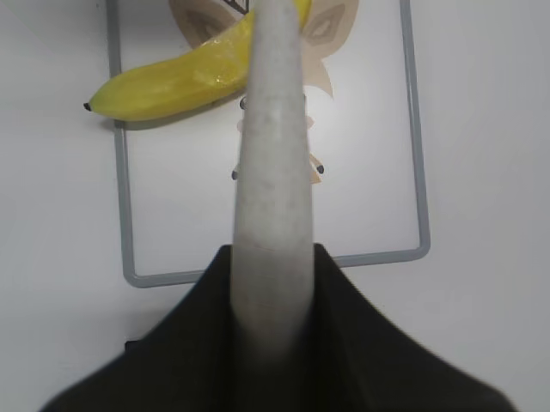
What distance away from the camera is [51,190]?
0.30m

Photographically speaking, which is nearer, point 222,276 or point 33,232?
point 222,276

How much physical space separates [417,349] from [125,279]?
26.1 centimetres

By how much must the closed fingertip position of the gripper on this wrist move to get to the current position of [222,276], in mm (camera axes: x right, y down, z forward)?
(-11, -5, -24)

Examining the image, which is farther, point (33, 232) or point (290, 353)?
point (33, 232)

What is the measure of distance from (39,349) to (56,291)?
0.135 ft

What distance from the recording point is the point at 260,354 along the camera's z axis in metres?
0.08

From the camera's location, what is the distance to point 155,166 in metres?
0.30

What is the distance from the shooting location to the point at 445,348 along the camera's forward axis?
314 millimetres

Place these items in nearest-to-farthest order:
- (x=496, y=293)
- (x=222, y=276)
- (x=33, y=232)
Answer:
1. (x=222, y=276)
2. (x=33, y=232)
3. (x=496, y=293)

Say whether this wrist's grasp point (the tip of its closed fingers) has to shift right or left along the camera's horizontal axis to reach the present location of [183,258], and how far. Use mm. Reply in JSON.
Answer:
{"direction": "left", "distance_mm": 64}

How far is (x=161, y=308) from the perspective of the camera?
0.30 metres

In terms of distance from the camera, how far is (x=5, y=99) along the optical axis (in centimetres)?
29.6

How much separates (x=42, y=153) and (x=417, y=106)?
0.887 feet

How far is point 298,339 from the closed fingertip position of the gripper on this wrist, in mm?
36

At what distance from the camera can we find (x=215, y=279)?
0.10m

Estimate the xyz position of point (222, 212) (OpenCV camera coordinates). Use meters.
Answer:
(-0.039, 0.016, 0.299)

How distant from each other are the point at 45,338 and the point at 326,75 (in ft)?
0.89

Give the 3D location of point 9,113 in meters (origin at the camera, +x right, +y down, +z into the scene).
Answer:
(-0.186, -0.053, 0.296)

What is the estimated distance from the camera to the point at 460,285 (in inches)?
12.41

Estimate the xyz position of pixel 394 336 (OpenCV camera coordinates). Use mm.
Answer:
(21, 26, 75)

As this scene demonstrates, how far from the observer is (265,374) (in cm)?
8.3

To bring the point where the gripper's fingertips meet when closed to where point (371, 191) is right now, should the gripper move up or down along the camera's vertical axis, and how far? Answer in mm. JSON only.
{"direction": "up", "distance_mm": 24}

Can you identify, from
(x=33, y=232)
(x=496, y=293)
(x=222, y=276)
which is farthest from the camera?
(x=496, y=293)

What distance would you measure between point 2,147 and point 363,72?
0.857 ft

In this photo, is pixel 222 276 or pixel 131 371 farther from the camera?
pixel 222 276

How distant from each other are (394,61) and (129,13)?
19.4 cm
